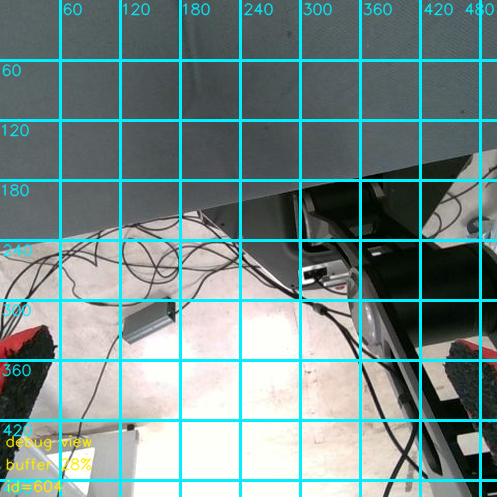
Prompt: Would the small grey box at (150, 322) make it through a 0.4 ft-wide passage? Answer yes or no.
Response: yes

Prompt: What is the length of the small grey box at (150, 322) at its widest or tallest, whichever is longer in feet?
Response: 0.7

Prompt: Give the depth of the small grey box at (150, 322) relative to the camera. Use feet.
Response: 4.3

